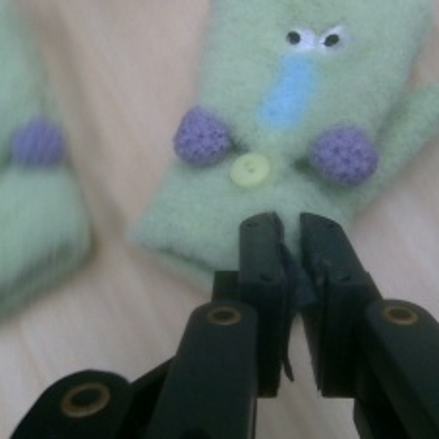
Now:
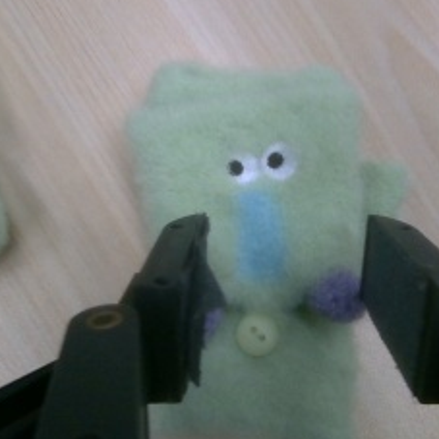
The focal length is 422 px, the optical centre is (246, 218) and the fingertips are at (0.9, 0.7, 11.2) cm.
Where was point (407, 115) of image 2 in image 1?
out of view
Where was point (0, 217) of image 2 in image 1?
[85, 227]
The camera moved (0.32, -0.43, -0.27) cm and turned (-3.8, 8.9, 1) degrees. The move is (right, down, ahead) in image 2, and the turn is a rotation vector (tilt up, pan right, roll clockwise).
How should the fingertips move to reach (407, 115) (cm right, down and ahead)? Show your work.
In image 1: out of view, so can't triangulate
Depth: about 15.0 cm
Right of the camera = (x - centre x) * depth / focal length = (407 - 246) * 15.0 / 422 = 5.7 cm
Down from the camera = (y - centre y) * depth / focal length = (115 - 218) * 15.0 / 422 = -3.7 cm
Offset = (right, down, depth) - fingertips = (5.7, -3.7, 15.0) - (0.9, 0.7, 11.2) = (4.8, -4.4, 3.8) cm
Is that point where the fingertips would close? no
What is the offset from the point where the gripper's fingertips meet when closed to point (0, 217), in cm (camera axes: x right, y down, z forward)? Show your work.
In image 1: (85, 227)
Lens distortion: small
Without the rotation = (85, 227) rotated by (3.8, -8.9, -1) degrees = (4, 202)
Parallax in y = 202 - 217 = -15 px
Pixels from centre = 202 - 218 = -16 px
Depth = (focal length * move down - pixels from centre * move ahead) / parallax = (422 * (-0.43) - (-16) * (-0.27)) / (-15) = (-181.46 - 4.32) / (-15) = -185.78 / (-15) = 12.4 cm
Right of the camera = (x - centre x) * depth / focal length = (0 - 246) * 12.4 / 422 = -7.2 cm
Down from the camera = (y - centre y) * depth / focal length = (217 - 218) * 12.4 / 422 = 0.0 cm
Offset = (right, down, depth) - fingertips = (-7.2, 0.0, 12.4) - (0.9, 0.7, 11.2) = (-8.1, -0.7, 1.2) cm
Is that point where the fingertips would close? no
